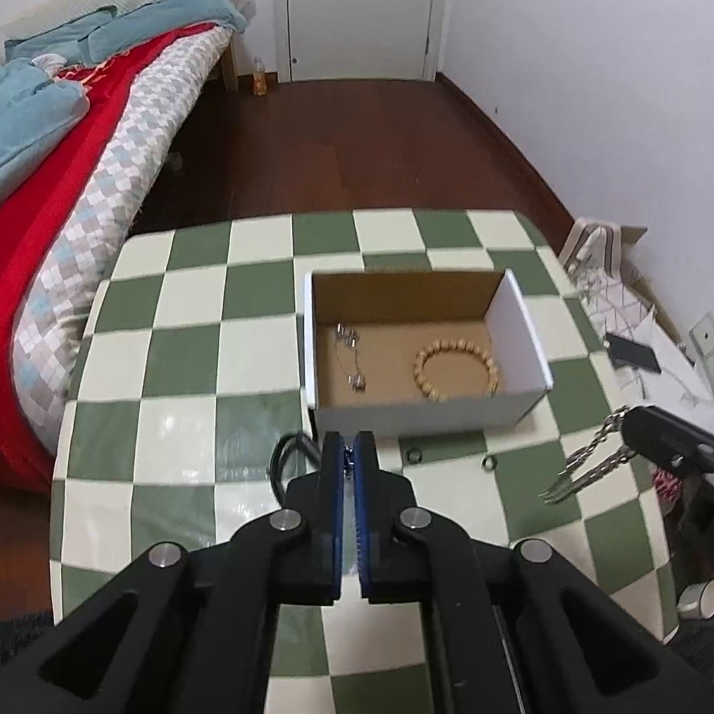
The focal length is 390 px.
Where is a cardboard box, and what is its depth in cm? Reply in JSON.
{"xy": [398, 313], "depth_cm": 36.6}
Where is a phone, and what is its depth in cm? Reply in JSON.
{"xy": [623, 351], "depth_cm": 65.0}
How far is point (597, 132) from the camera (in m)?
0.868
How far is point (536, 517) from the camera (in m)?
0.273
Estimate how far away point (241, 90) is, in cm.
186.7
